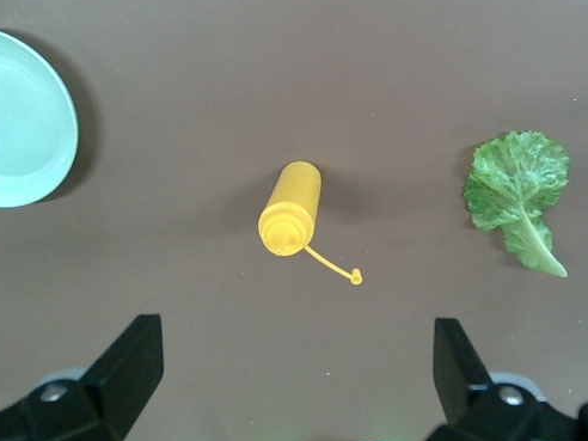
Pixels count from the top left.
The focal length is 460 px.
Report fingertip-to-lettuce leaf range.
From the end effector fingertips to the lettuce leaf it is 40.2cm.

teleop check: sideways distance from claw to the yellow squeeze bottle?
Lining my fingers up with the yellow squeeze bottle takes a sideways move of 2.4cm to the left.

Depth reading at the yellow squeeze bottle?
As far as I can tell, the yellow squeeze bottle is 38.4cm from the camera.

